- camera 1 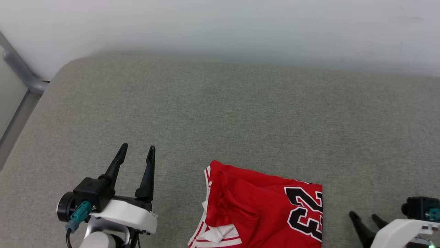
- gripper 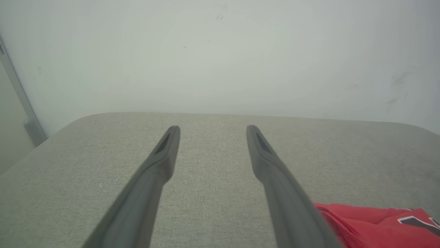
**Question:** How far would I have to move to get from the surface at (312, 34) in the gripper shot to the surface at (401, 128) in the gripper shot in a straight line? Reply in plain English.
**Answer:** It comes to 38.4 cm.

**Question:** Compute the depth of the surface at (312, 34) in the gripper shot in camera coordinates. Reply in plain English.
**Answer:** The camera is 54.3 cm from the surface at (312, 34) in the gripper shot.

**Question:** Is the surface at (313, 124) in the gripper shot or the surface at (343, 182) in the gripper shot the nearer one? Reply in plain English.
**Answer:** The surface at (343, 182) in the gripper shot is the nearer one.

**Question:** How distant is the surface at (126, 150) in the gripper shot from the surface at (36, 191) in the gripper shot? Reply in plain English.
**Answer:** 13.4 cm

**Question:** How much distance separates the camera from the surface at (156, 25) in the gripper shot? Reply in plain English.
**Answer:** Maybe 51.9 cm.

